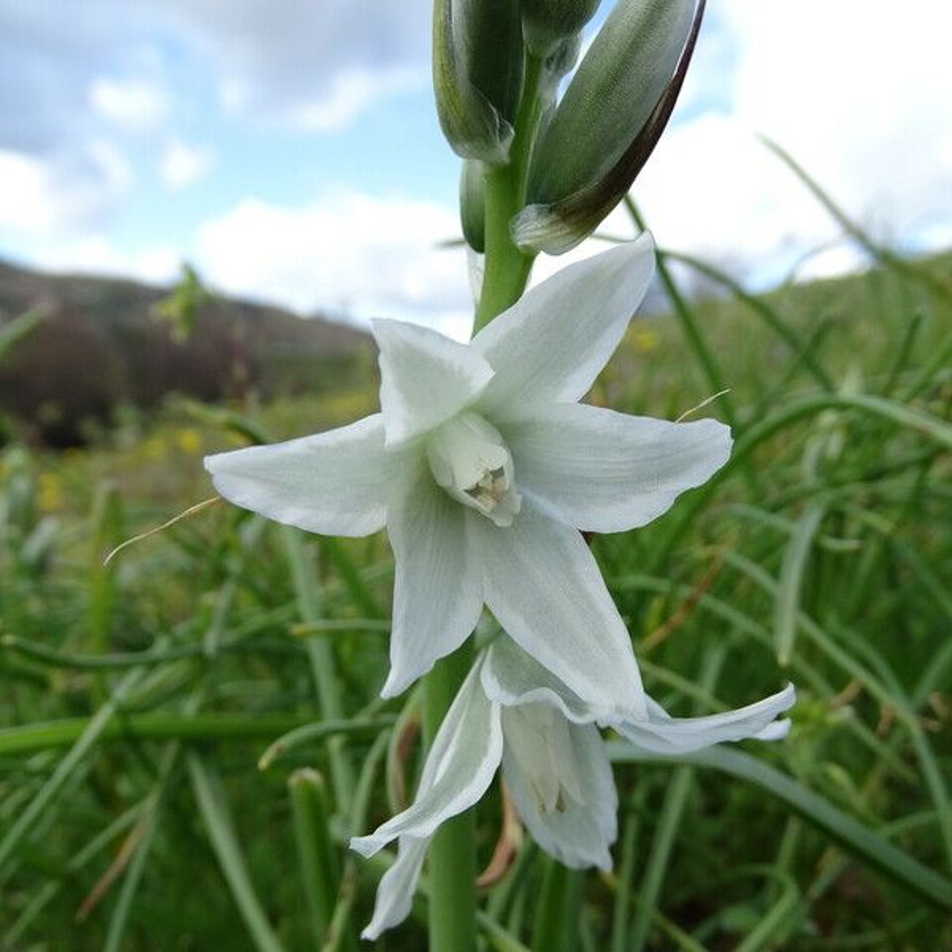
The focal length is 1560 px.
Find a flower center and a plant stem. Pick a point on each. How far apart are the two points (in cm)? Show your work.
Flower center: pixel (475, 467), depth ≈ 15.2 cm
Plant stem: pixel (505, 205), depth ≈ 15.8 cm
Gap in the image plane ≈ 2.7 cm
Depth gap = 15.8 - 15.2 = 0.6 cm
Distance = √(gap in the image plane² + depth gap²) = √(2.7² + 0.6²) = 2.8 cm
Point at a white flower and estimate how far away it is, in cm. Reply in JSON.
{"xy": [495, 478], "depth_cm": 15.3}
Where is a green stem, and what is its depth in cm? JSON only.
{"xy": [452, 832], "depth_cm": 16.2}
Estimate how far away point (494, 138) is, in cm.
15.3
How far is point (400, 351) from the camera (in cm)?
14.2
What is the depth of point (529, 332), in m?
0.148
